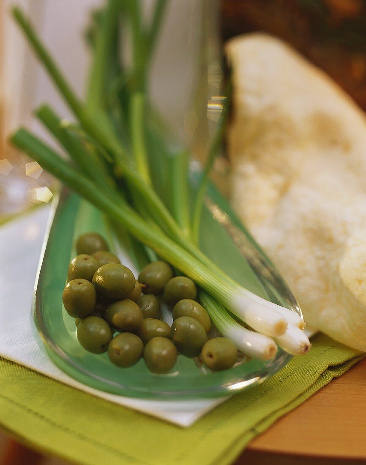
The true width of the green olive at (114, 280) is 1.8 cm.
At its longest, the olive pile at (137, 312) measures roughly 9.5 cm.
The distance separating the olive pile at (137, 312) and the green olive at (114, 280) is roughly 2.0 cm.
